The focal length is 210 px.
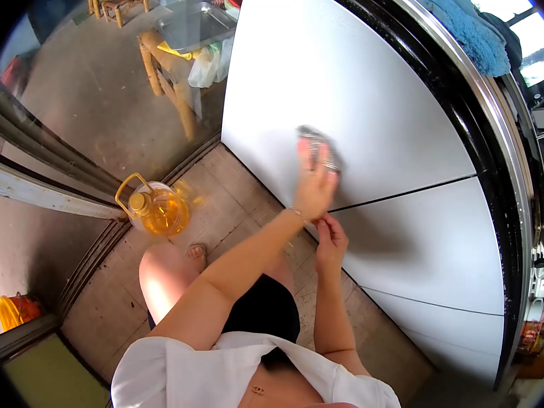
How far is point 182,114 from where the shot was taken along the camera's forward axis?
68.6cm

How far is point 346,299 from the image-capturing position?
33.86 inches

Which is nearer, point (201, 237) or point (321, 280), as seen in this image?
point (321, 280)

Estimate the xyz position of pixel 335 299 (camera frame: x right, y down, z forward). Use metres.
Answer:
(0.117, 0.179, 0.352)

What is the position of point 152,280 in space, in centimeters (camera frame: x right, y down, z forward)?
(-21.3, 13.4, 31.1)

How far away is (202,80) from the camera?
485 millimetres

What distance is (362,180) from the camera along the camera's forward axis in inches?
13.39

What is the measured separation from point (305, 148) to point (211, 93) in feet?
1.506

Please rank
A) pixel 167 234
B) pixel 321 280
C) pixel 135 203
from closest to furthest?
pixel 321 280 → pixel 135 203 → pixel 167 234

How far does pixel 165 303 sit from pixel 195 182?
1.855 ft

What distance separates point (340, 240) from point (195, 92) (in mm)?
615

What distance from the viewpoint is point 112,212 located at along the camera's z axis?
0.534m

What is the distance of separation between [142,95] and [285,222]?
3.258 feet

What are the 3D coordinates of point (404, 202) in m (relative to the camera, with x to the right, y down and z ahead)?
(0.246, -0.004, 0.335)

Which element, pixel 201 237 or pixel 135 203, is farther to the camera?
pixel 201 237

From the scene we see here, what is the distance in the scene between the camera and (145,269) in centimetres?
32.3

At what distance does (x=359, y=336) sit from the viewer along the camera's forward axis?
0.878 metres

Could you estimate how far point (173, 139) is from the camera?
808 millimetres

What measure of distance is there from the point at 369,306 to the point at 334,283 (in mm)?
787

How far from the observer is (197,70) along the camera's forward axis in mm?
475

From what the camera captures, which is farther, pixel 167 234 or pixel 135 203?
pixel 167 234

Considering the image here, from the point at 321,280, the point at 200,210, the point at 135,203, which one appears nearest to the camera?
the point at 321,280

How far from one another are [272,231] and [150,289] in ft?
0.845
